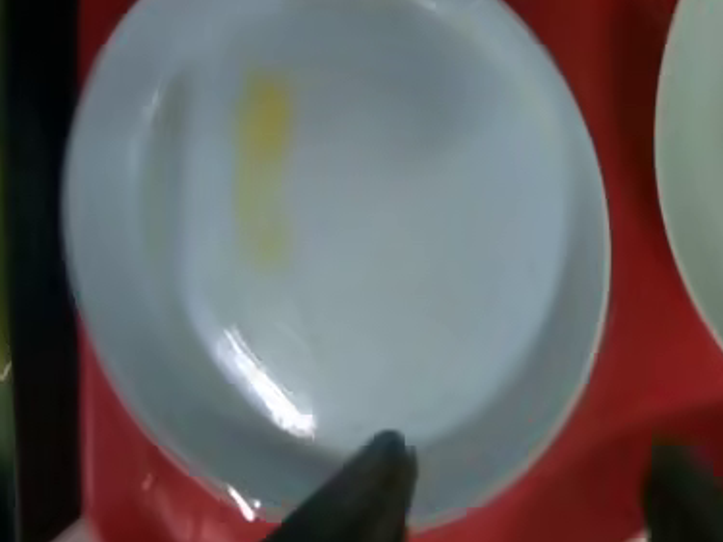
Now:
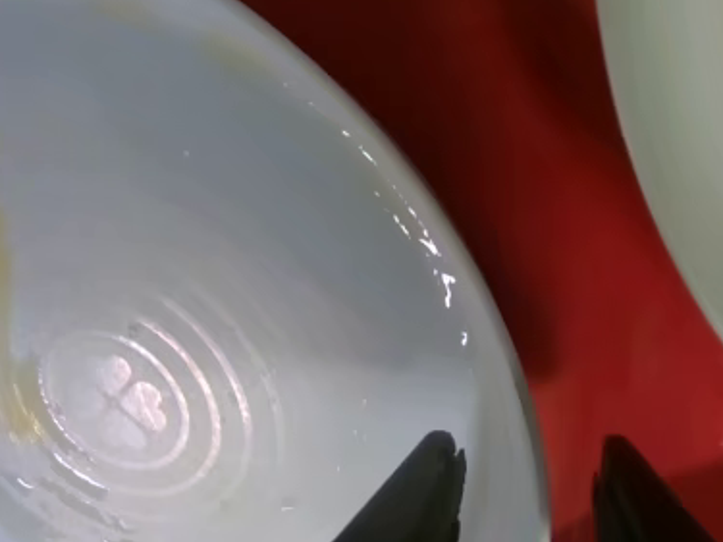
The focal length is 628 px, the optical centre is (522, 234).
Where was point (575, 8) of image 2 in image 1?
[637, 131]
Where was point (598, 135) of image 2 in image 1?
[640, 198]
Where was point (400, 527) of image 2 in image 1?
on the gripper
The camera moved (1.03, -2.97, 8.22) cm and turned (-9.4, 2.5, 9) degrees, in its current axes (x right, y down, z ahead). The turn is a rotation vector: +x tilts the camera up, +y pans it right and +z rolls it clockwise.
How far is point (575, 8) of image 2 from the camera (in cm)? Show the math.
Match in image 1: (637, 131)
Lens distortion: small
Corrected for the turn = (637, 131) rotated by (9.4, -2.5, -9) degrees = (587, 7)
Shift in x = 587 - 575 = 12 px
Pixels from centre = 587 - 522 = 65 px
Depth = (focal length · move right - pixels from centre · move ahead) / shift = (628 · 1.03 - 65 · 8.22) / 12 = (646.84 - 534.3) / 12 = 112.54 / 12 = 9.4 cm
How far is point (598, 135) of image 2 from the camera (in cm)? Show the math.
Match in image 1: (640, 198)
Lens distortion: small
Corrected for the turn = (640, 198) rotated by (9.4, -2.5, -9) degrees = (599, 77)
Shift in y = 77 - 135 = -58 px
Pixels from centre = 77 - 234 = -157 px
Depth = (focal length · move down - pixels from centre · move ahead) / shift = (628 · (-2.97) - (-157) · 8.22) / (-58) = (-1865.16 - (-1290.54)) / (-58) = -574.62 / (-58) = 9.9 cm
